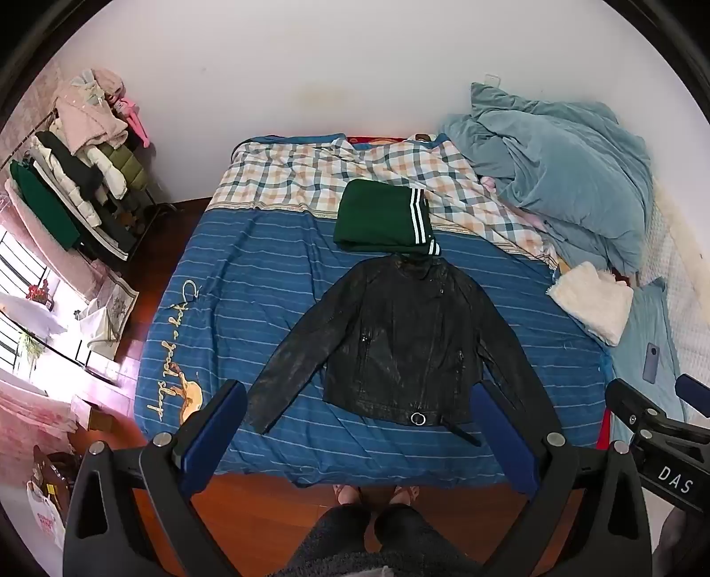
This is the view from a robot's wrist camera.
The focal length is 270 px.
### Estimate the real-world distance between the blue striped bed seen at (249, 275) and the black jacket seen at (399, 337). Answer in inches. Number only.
19.1

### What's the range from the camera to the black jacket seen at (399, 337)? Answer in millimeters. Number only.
673

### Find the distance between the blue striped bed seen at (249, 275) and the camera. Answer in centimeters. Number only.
79.6

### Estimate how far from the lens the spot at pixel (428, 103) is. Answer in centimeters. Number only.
95.4

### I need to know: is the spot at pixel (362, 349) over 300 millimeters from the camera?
Yes

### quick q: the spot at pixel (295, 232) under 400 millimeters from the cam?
No

